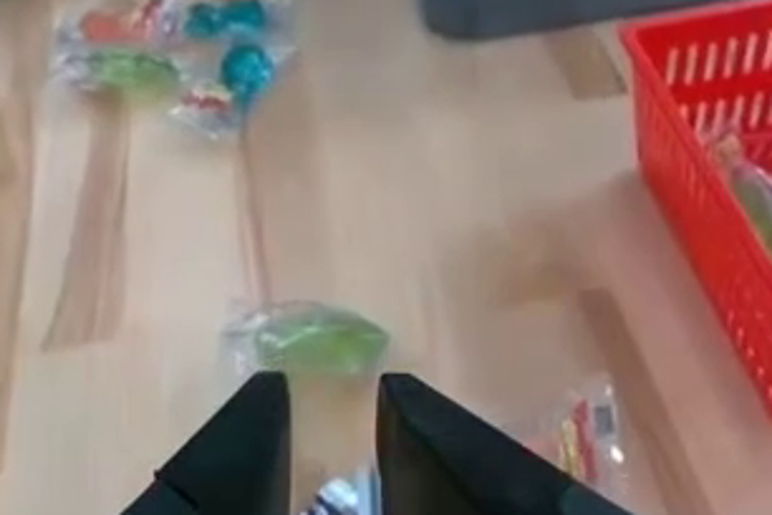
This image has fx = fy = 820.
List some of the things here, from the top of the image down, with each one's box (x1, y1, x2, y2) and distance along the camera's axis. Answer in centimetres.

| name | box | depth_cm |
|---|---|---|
| teal wrapped candy | [219, 43, 275, 114] | 38.2 |
| green wrapped candy | [58, 48, 182, 98] | 40.3 |
| green wrapped candy | [225, 300, 391, 376] | 27.3 |

